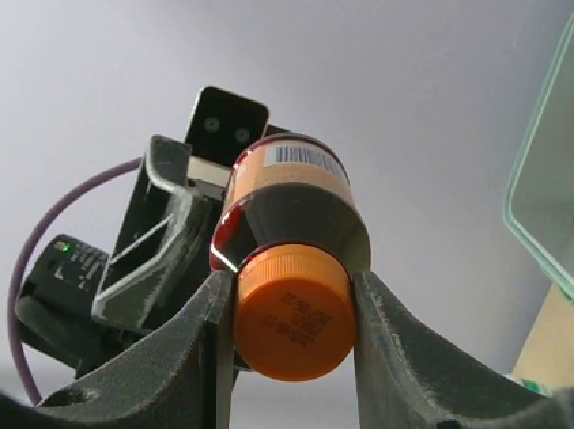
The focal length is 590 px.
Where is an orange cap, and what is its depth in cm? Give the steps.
Position in the image: (293, 307)
Endpoints: (235, 312), (354, 312)
Apparent size = 354 - 235 = 119 px
True size ~ 2.3 cm
Distance = focal length * true size / apparent size = 590 * 2.3 / 119 = 11.4 cm
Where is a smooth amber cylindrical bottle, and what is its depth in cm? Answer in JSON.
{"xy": [289, 239], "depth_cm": 14.3}
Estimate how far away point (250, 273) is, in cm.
13.0
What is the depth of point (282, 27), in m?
0.613
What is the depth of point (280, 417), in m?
0.061
